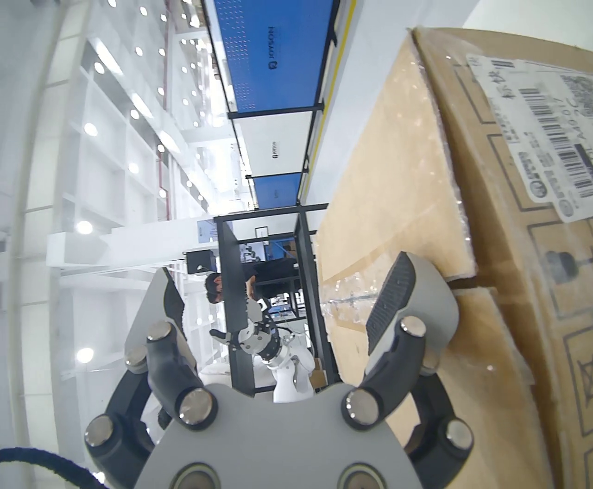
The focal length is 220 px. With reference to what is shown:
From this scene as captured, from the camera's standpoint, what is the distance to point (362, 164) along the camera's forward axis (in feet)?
0.551

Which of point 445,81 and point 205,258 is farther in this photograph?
point 205,258

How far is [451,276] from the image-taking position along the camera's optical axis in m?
0.089

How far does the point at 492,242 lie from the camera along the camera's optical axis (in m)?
0.079

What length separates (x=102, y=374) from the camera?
131.64 inches

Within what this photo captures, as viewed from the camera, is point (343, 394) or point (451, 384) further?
point (451, 384)

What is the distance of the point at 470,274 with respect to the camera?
0.267 feet

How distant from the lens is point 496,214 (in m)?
0.076

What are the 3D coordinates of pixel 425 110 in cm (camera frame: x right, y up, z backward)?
(6.1, 6.1, -9.3)

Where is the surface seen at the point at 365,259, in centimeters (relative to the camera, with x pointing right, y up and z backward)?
(6.4, -1.1, -18.7)

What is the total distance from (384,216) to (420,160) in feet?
0.154

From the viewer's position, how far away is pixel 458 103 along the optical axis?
84 mm

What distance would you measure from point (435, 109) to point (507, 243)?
0.061 metres

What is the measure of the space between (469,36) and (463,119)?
0.183 feet

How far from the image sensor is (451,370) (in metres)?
0.100

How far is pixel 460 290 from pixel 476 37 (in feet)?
0.404

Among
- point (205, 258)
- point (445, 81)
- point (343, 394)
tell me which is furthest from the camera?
point (205, 258)

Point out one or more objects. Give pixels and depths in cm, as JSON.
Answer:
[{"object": "box", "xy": [417, 195], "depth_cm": 10.8}]
